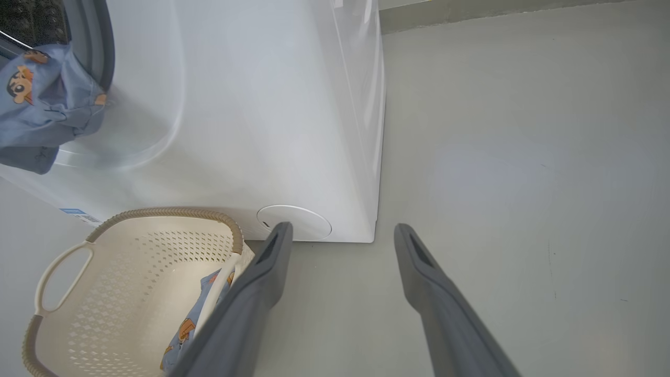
[request] depth of the washing machine seen at (251, 115)
I need it in centimetres. Digits only.
[reply] 20.8
[request] Could you estimate how far the basket seen at (136, 293) is from the camera, in centimetres? Digits only.
[reply] 42.8
[request] Give the depth of the surface at (119, 268) relative to the camera. I need it in centimetres. Digits only.
[reply] 40.5
[request] Distance, the basket seen at (136, 293) to the round white cap seen at (300, 222), in centimetres? Digits only.
[reply] 33.3
[request] How far off is the surface at (586, 213) from whoever took this picture, in centimetres? Digits only.
[reply] 34.3
[request] From the camera's point of view, which is nearer: the round white cap seen at (300, 222) or the surface at (346, 187)?
[reply] surface at (346, 187)
[request] How far off is the surface at (272, 355) from whoever took this picture, in centimetres? Digits only.
[reply] 34.3
